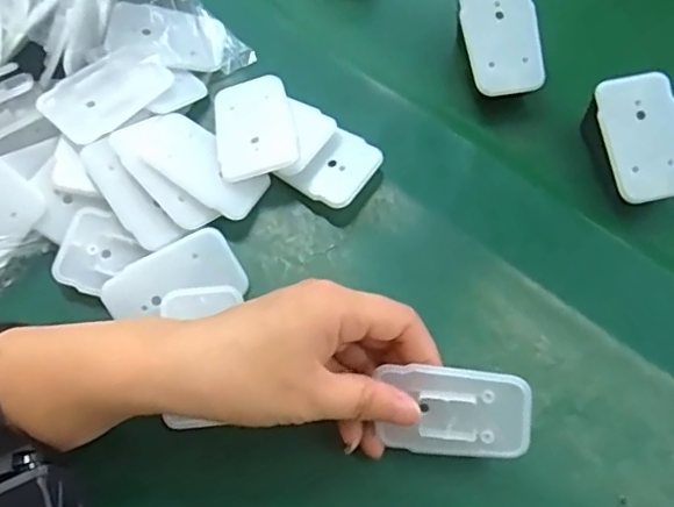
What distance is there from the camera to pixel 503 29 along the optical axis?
1.248ft

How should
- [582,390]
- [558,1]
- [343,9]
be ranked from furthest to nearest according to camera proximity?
[558,1]
[343,9]
[582,390]

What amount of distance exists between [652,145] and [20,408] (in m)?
0.336

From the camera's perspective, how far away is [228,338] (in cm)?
26.6

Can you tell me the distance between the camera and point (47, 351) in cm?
27.4

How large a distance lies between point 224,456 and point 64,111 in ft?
0.679

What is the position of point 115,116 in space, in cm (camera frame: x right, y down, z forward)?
(-12.3, -7.6, 36.2)

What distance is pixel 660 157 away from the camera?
35.3 cm

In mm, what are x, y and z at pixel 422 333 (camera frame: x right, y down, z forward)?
(38, 36, 292)

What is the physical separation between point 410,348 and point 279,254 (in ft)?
0.341

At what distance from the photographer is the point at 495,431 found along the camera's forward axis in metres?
0.294

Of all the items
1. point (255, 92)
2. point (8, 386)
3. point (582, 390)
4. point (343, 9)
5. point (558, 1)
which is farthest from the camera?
point (558, 1)

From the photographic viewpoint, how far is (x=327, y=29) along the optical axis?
428 mm

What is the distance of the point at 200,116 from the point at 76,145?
0.242ft

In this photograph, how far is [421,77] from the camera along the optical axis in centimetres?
41.5

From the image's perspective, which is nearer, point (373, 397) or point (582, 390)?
point (373, 397)

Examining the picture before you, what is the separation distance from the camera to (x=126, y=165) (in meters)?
0.346

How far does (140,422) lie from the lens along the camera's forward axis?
0.322 m

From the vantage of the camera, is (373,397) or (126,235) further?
(126,235)

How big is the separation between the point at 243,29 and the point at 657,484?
35.4cm

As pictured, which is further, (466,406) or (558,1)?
(558,1)

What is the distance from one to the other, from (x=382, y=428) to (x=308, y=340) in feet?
0.232

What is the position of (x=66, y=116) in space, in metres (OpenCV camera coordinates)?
(-0.149, -0.075, 0.360)
